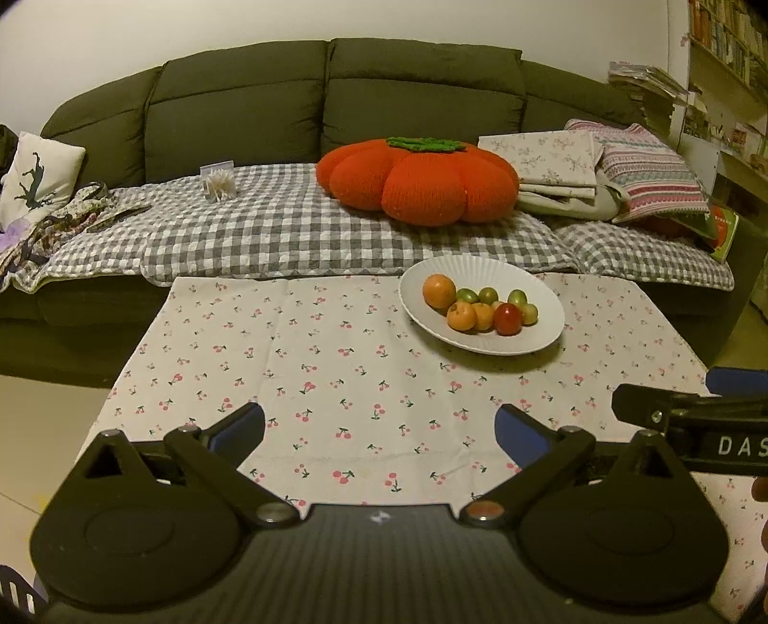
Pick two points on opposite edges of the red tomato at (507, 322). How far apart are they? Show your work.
Actual span ≈ 3.9 cm
Opposite edges: (507, 303), (507, 335)
Span in the image = 335 − 303 = 32 px
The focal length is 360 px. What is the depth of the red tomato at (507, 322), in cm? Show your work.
Distance from the camera = focal length × actual span / span in the image = 360 × 3.9 / 32 = 43.9 cm
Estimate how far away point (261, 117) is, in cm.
86.6
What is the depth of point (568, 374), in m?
0.38
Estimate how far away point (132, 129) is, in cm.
82.7
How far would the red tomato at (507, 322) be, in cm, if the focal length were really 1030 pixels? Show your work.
Distance from the camera = focal length × actual span / span in the image = 1030 × 3.9 / 32 = 125.5 cm
